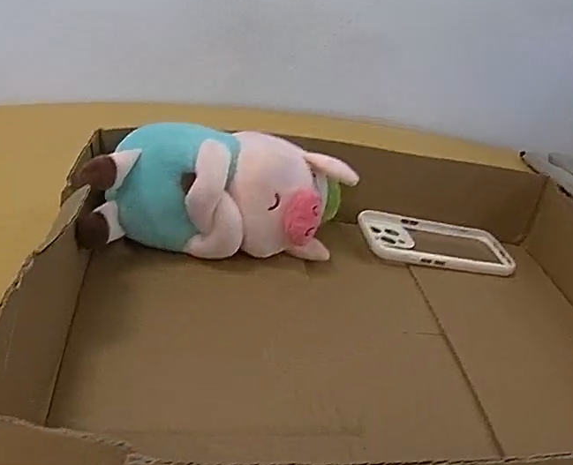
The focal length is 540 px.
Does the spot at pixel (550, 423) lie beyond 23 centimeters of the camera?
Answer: yes
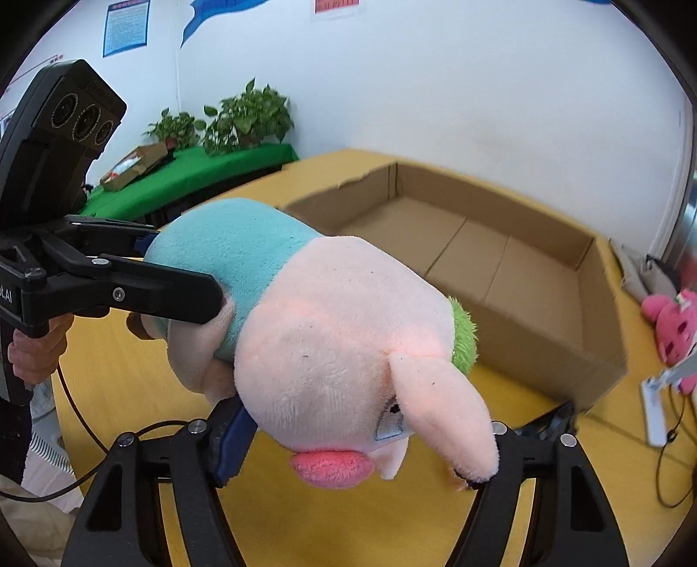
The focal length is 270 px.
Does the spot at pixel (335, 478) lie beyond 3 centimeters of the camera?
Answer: yes
